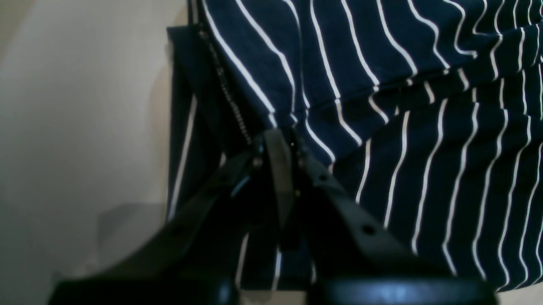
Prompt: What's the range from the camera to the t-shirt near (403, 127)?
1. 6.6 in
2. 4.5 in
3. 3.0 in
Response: 1

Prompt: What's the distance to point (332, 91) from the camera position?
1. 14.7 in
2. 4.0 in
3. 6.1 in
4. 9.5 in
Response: 3

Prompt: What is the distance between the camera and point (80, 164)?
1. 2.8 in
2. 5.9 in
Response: 2

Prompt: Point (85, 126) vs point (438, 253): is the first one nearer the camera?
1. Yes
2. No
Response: 1

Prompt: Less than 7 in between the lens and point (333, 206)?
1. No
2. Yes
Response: 2

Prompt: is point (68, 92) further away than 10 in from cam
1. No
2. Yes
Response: 1

